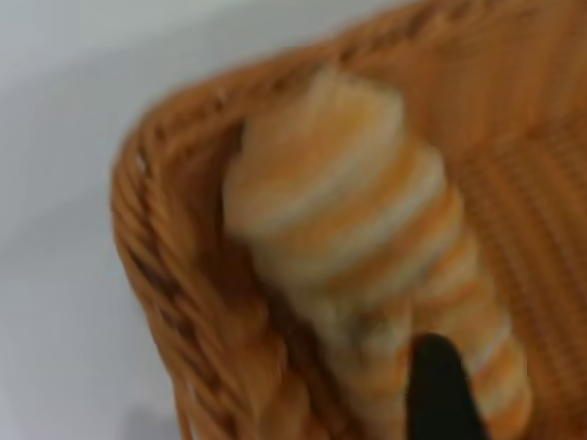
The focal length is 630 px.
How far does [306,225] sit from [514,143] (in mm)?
137

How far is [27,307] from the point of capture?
0.253 m

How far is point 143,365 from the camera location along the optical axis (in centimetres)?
25.4

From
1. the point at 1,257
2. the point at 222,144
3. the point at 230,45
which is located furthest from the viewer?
the point at 230,45

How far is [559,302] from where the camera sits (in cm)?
26.0

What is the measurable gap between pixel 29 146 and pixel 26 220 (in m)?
0.031

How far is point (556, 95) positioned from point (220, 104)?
0.522ft

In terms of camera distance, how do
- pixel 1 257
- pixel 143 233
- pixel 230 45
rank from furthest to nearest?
pixel 230 45, pixel 1 257, pixel 143 233

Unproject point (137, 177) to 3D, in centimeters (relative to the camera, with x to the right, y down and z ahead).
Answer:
(-4.1, -1.1, 17.0)

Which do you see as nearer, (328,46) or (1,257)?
(328,46)

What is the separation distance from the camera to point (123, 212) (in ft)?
0.547

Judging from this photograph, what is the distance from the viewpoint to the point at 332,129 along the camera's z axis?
0.178m

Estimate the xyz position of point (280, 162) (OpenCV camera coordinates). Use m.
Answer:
(-0.004, -0.016, 0.177)

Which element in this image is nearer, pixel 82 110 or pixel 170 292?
pixel 170 292

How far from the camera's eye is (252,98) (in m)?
0.182

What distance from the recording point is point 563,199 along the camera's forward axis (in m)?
0.270

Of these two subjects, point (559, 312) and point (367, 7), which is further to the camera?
point (367, 7)

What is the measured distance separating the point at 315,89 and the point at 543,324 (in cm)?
14.6

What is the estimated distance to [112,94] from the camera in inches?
10.73

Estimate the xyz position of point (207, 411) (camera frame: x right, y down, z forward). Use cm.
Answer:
(-2.2, 5.0, 16.4)

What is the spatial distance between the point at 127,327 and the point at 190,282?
10.0 centimetres

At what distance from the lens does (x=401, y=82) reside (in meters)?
0.216

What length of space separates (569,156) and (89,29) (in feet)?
0.700
